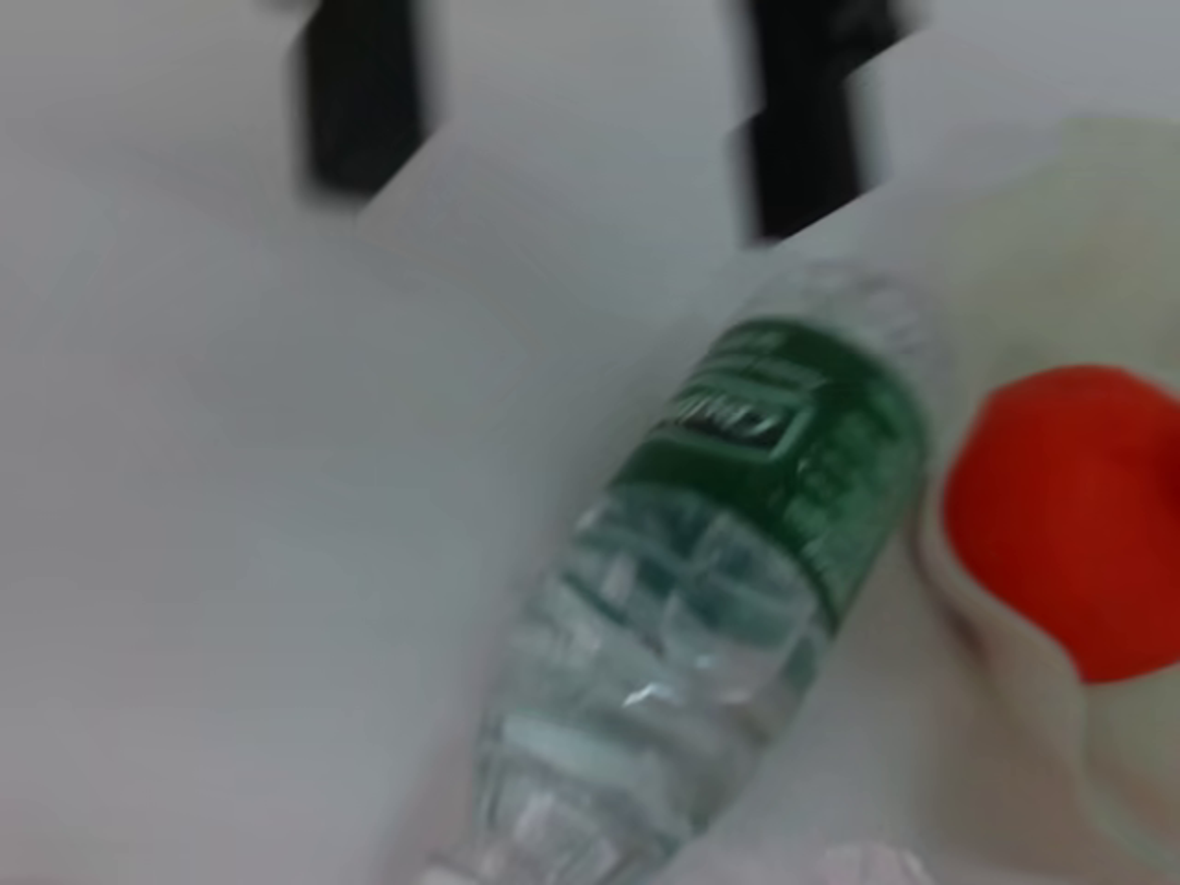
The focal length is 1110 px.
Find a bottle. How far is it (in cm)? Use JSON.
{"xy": [670, 644], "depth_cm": 21.1}
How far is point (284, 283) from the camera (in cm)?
25.4
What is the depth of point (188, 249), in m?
0.247
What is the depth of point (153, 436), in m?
0.232
